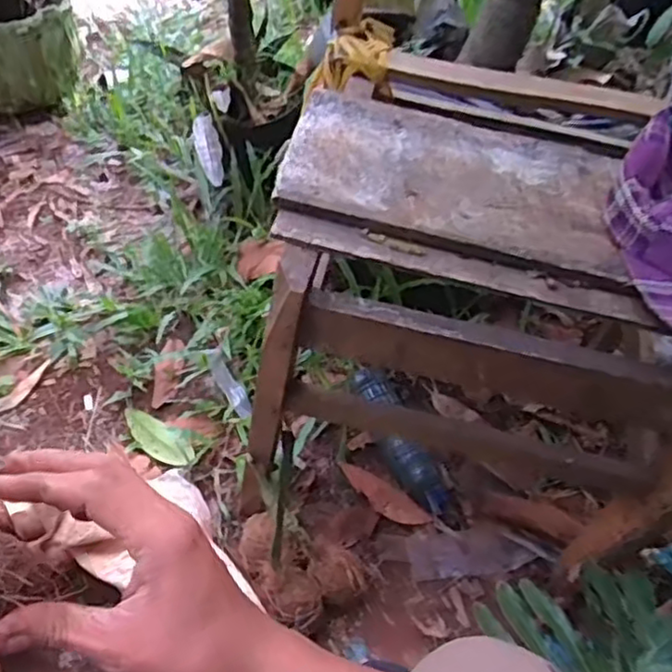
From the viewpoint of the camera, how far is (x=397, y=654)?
0.816m

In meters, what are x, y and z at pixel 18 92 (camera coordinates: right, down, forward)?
(-0.648, -0.490, 1.366)

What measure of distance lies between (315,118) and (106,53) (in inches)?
45.92

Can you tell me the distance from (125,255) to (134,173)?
0.260 meters

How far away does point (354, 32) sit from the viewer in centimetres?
77.5

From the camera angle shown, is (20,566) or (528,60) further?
(528,60)

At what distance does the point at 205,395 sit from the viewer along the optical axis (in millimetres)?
1008

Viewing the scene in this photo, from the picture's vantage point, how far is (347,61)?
0.760 meters

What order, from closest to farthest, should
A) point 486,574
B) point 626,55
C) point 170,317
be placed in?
point 486,574
point 170,317
point 626,55

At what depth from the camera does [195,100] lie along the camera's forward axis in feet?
3.932

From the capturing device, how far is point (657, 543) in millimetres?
977

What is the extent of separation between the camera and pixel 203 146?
42.39 inches

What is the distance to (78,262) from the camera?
3.776 ft

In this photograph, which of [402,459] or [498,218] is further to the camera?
[402,459]

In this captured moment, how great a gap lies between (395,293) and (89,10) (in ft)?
4.366

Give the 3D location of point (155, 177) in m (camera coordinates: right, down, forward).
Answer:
(-0.354, -0.302, 1.316)

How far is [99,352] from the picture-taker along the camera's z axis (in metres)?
1.046

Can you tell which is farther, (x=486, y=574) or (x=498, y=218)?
(x=486, y=574)

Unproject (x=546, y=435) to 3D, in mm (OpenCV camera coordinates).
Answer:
(303, 152, 1035)

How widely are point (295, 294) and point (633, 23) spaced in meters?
1.551

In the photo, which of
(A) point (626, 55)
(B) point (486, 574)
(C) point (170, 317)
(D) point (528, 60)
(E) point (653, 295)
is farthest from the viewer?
(A) point (626, 55)

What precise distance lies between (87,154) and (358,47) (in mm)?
833

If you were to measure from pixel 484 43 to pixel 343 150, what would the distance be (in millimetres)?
549
